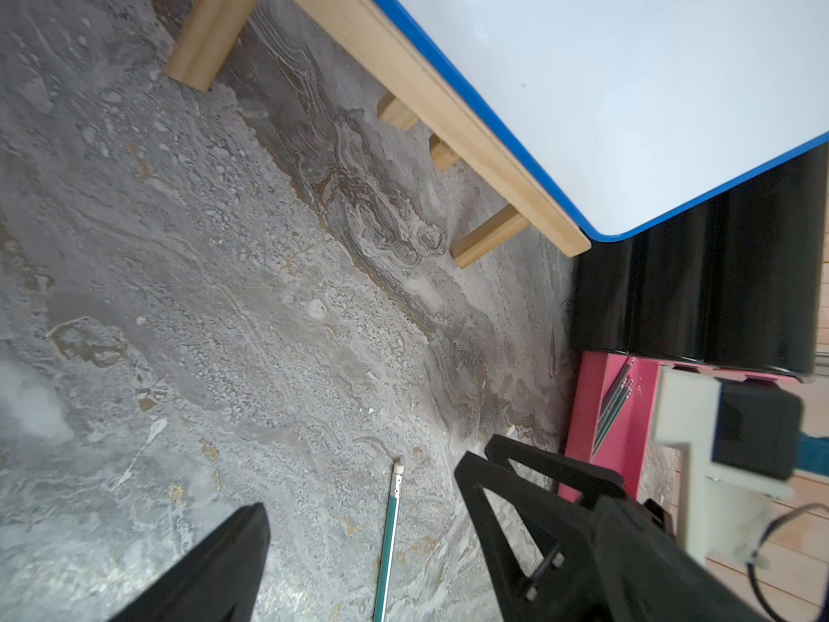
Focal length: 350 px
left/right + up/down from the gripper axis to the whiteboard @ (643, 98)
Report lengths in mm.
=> 85 mm to the right, 98 mm up
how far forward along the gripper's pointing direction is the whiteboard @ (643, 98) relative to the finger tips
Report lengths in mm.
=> 98 mm
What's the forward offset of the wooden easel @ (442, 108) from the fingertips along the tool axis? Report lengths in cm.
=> 9.1 cm
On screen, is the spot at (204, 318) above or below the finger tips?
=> above
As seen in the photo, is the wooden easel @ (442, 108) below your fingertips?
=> no
